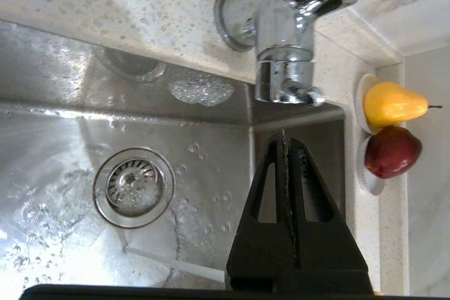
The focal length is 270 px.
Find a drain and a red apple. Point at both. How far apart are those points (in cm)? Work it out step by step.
Drain: at (133, 188), depth ~ 41.4 cm
Red apple: at (392, 151), depth ~ 43.4 cm
Difference across the image ~ 40.8 cm
Depth difference = 43.4 - 41.4 = 2.0 cm
Total distance = sqrt(difference across the image**2 + depth difference**2) = sqrt(40.8**2 + 2.0**2) = 40.8 cm
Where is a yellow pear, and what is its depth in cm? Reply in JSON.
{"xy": [392, 104], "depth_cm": 45.1}
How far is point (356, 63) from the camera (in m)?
0.47
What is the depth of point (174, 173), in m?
0.46
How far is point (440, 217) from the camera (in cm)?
47.2
